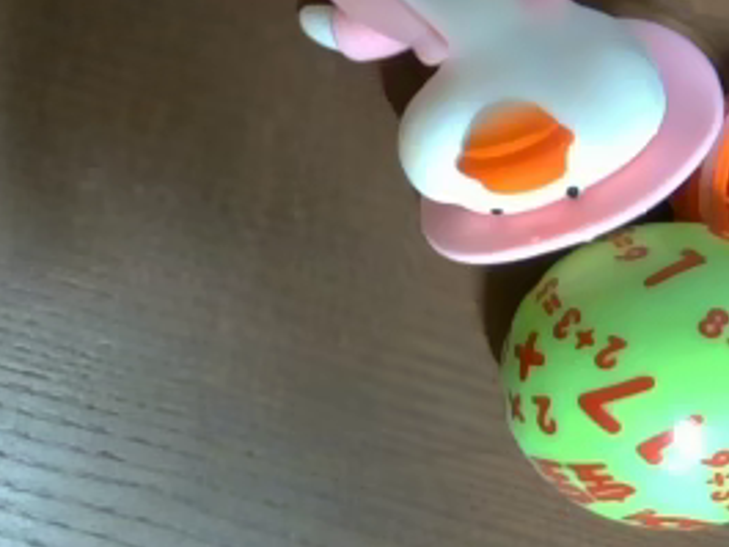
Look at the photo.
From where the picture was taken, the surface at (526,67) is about 17.8 cm away.
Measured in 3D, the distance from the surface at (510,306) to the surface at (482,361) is 1.5 cm.
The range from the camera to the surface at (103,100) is 20.1 cm.
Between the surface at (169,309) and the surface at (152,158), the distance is 3.6 cm.
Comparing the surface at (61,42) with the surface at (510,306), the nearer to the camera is the surface at (61,42).
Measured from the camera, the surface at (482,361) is 23.3 cm away.
